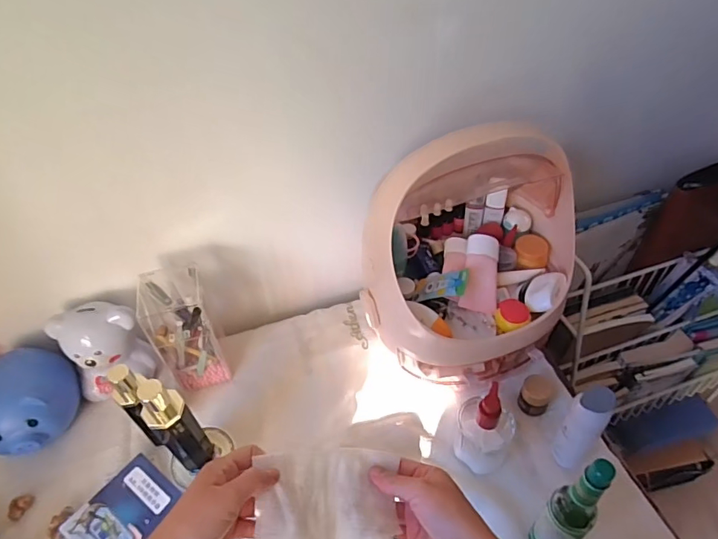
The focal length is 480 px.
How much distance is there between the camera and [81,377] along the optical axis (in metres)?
0.785

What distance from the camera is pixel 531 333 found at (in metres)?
0.682

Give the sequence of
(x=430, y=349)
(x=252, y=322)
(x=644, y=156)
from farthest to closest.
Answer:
(x=644, y=156) → (x=252, y=322) → (x=430, y=349)

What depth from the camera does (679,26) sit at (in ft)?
2.953

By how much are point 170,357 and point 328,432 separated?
0.925 feet

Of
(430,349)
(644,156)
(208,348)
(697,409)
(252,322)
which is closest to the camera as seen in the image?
(430,349)

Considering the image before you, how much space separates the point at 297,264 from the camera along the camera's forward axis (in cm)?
89.9

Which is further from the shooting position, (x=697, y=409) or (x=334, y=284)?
(x=697, y=409)

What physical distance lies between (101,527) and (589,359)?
94.5 cm

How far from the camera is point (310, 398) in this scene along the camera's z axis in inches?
31.28

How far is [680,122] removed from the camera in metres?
0.946

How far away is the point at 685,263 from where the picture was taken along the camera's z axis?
101.0 cm

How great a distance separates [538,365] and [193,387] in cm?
56.4

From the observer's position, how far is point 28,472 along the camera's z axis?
729 millimetres

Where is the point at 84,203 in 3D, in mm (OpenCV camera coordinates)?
(-697, -166, 1215)

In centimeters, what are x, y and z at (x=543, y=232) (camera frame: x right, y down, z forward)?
(28.6, -5.7, 75.8)

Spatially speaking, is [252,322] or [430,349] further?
[252,322]

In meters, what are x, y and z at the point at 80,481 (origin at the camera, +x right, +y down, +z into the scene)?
(-0.411, 0.313, 0.715)

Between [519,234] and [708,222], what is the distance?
48.7 cm

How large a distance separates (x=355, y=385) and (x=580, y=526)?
0.375 m

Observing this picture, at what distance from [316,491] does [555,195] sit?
1.665ft

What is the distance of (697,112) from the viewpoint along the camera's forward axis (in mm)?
929

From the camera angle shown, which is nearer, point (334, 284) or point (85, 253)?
point (334, 284)
